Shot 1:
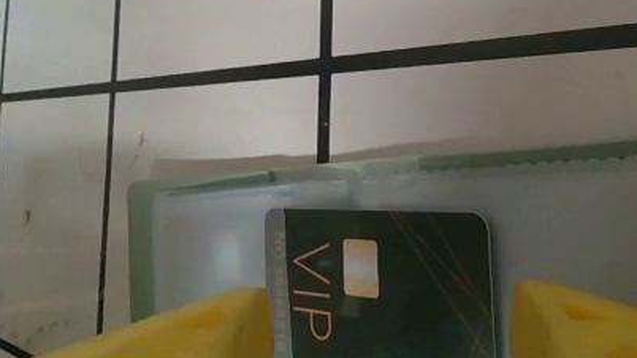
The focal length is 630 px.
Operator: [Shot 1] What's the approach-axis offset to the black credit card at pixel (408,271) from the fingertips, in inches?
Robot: The black credit card at pixel (408,271) is 1.0 inches ahead.
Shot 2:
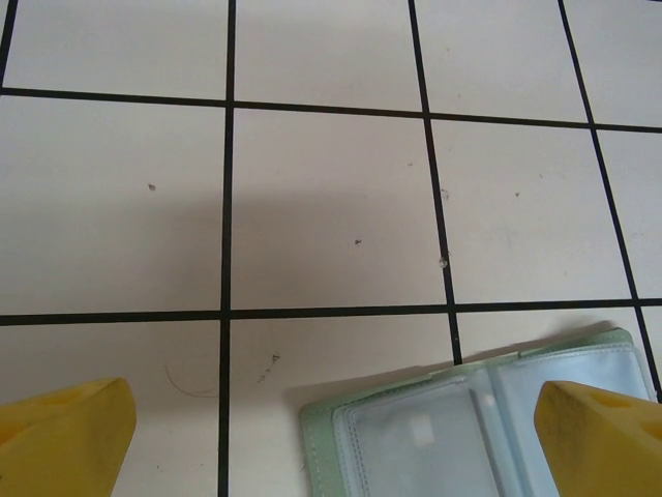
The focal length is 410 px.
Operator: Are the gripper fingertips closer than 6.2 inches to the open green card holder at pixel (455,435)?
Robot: Yes.
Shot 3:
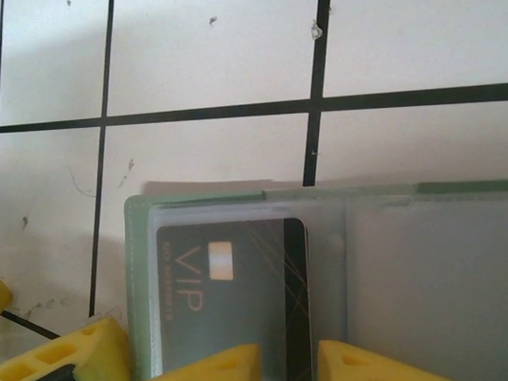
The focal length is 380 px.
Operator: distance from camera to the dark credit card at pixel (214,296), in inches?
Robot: Depth: 4.7 inches.
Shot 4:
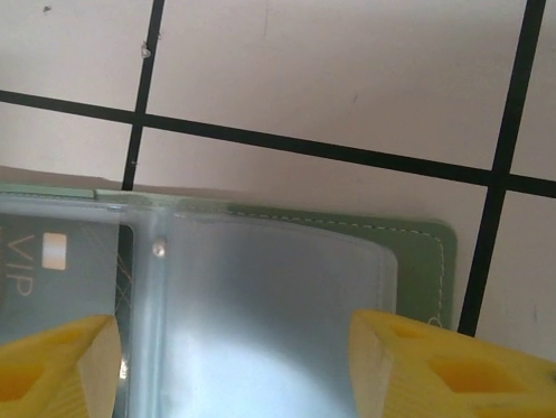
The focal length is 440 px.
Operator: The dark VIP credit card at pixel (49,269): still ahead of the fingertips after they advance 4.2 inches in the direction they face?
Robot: No.
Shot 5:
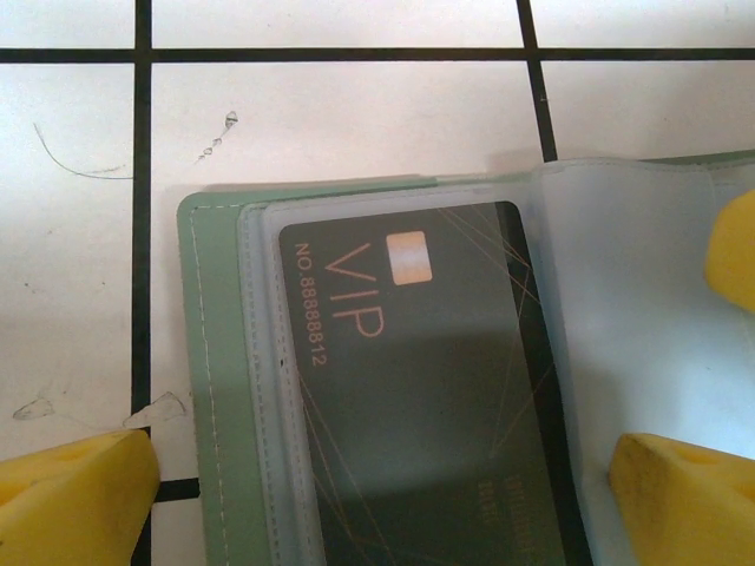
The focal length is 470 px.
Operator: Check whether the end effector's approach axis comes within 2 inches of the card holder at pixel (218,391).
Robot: Yes.
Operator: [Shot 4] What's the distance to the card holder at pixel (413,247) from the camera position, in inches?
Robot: Roughly 4.4 inches.
